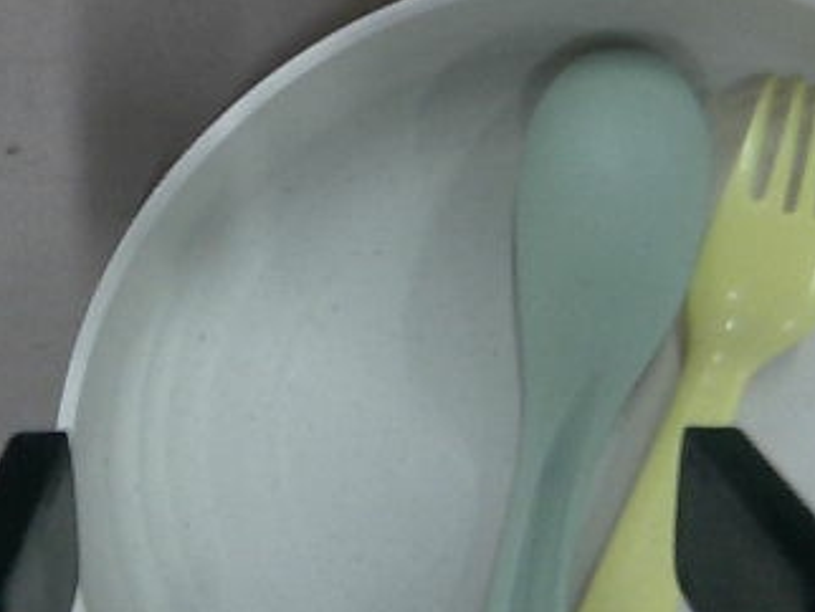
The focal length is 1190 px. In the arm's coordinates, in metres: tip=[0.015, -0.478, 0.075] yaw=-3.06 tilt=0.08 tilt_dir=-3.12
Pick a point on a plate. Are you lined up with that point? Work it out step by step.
Plate: pixel (289, 395)
Spot straight below the gripper: (327, 300)
Error right in the picture ≈ -0.008 m
Error up in the picture ≈ -0.020 m
Picture right, in the arm's axes = (cos(yaw), sin(yaw)) = (cos(-3.06), sin(-3.06)) = (-0.997, -0.082)
Picture up, in the arm's axes = (-sin(yaw), cos(yaw)) = (0.082, -0.997)
Move = error right × picture right + error up × picture up = -0.008 × (-0.997, -0.082) + (-0.020) × (0.082, -0.997) = (0.006, 0.021) m
Target = tip + move = (0.015, -0.478) + (0.006, 0.021) = (0.021, -0.457) m
Length of the move = √(0.006² + 0.021²) = 0.022 m
Lined up (within 0.02 m)? 0.022 ≥ 0.02, so no
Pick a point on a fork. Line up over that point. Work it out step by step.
Fork: pixel (763, 284)
Spot straight below the gripper: (327, 300)
Error right in the picture ≈ 0.079 m
Error up in the picture ≈ 0.008 m
Picture right, in the arm's axes = (cos(yaw), sin(yaw)) = (cos(-3.06), sin(-3.06)) = (-0.997, -0.082)
Picture up, in the arm's axes = (-sin(yaw), cos(yaw)) = (0.082, -0.997)
Move = error right × picture right + error up × picture up = 0.079 × (-0.997, -0.082) + 0.008 × (0.082, -0.997) = (-0.078, -0.014) m
Target = tip + move = (0.015, -0.478) + (-0.078, -0.014) = (-0.063, -0.492) m
Length of the move = √((-0.078)² + (-0.014)²) = 0.079 m
Already lined up (within 0.02 m)? 0.079 ≥ 0.02, so no
